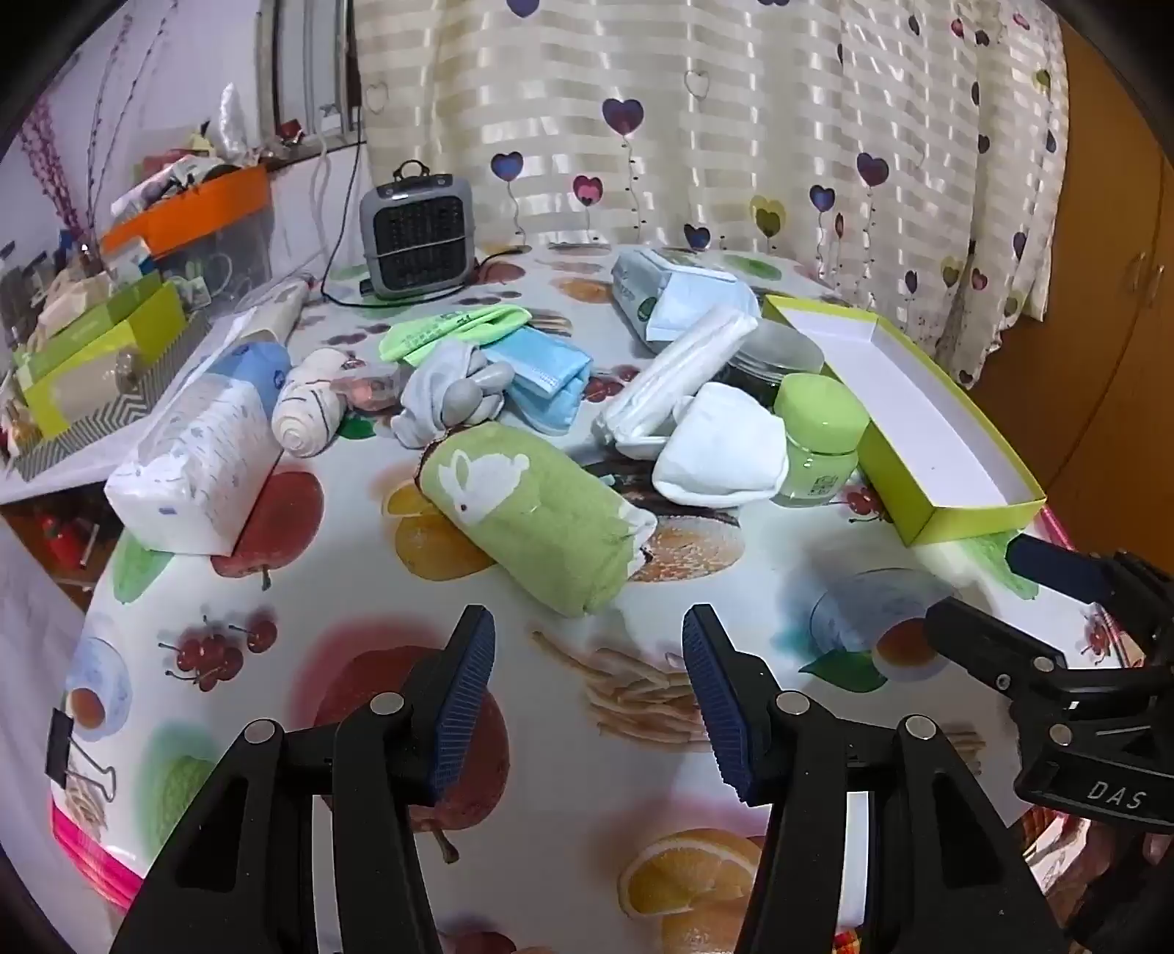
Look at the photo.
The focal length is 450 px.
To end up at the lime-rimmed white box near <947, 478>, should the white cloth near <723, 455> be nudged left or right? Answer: right
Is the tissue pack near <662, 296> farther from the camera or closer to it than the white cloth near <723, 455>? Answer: farther
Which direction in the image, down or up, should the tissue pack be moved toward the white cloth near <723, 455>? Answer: down
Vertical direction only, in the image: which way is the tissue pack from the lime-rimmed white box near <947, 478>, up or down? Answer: up
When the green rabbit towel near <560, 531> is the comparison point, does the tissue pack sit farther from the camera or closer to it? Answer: farther
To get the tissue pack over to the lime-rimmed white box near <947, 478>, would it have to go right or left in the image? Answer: right
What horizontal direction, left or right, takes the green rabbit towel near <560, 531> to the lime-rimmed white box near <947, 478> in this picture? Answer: right
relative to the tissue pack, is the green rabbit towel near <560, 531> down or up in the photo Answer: down
